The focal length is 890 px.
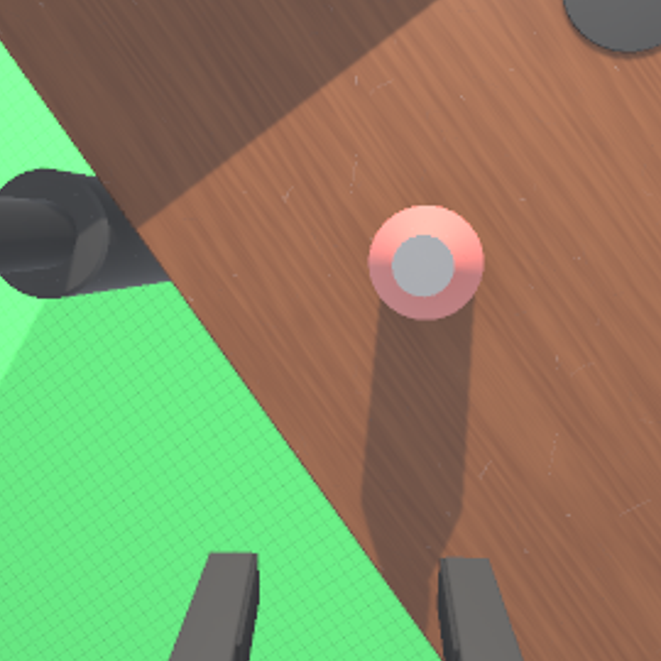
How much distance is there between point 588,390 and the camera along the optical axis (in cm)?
58.9

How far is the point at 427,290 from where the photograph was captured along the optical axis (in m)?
0.428

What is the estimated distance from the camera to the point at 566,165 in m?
0.576

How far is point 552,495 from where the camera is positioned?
1.968 ft

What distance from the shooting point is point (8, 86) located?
155.1 centimetres

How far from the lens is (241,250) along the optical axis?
61.0 centimetres

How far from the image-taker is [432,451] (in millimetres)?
607

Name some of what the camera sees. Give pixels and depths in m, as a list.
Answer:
- bottle (427, 263): 0.427 m

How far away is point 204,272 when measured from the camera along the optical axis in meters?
0.615
